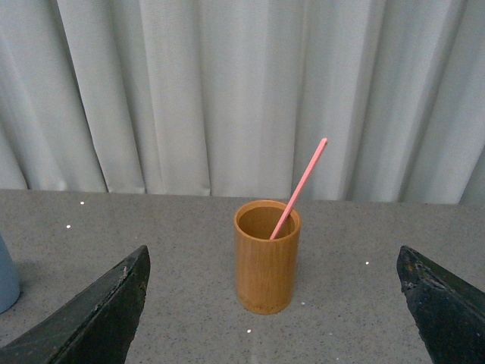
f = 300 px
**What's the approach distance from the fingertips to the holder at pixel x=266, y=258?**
0.180 m more.

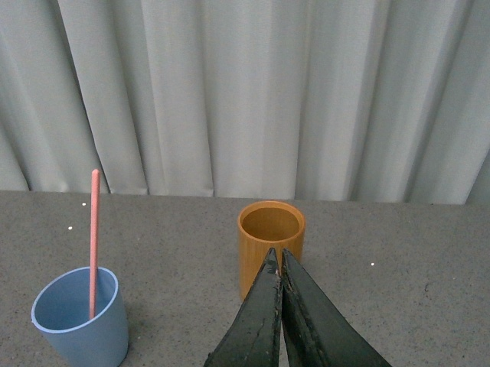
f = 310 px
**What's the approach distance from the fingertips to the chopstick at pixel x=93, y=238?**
0.142 m more.

